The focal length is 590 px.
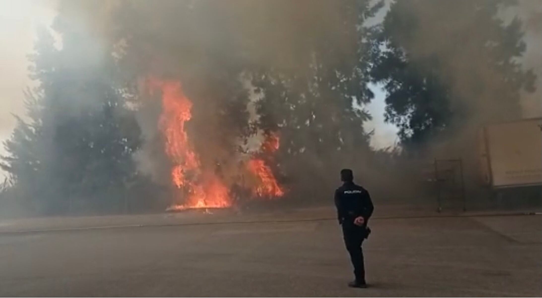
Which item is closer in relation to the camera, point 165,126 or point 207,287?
point 207,287

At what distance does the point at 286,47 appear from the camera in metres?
27.0

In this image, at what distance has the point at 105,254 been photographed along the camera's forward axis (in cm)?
1179

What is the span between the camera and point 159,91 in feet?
93.5

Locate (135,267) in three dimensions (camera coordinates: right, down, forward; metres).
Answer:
(-2.20, 1.92, 9.63)

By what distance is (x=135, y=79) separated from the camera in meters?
29.5

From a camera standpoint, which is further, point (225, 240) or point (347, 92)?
point (347, 92)

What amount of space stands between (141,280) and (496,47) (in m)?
20.4

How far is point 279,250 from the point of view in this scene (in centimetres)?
1092

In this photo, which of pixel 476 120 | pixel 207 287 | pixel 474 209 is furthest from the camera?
pixel 476 120

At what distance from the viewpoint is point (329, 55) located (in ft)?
91.7

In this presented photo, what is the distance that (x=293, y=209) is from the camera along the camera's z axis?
2523 centimetres

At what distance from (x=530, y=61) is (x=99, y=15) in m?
19.6

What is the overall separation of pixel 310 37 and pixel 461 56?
269 inches

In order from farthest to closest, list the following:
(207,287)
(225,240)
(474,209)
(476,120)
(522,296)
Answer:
(476,120), (474,209), (225,240), (207,287), (522,296)

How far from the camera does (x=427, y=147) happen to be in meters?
26.8

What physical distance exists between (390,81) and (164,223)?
13359 mm

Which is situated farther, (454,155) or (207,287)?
(454,155)

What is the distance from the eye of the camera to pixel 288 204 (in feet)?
88.8

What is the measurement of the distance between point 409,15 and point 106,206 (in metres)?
17.7

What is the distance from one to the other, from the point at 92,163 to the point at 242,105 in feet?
29.6

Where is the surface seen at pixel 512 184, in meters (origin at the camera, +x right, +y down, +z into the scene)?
(7.68, 1.13, 18.91)

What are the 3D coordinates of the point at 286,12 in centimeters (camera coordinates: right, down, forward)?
(68, -602, 2619)
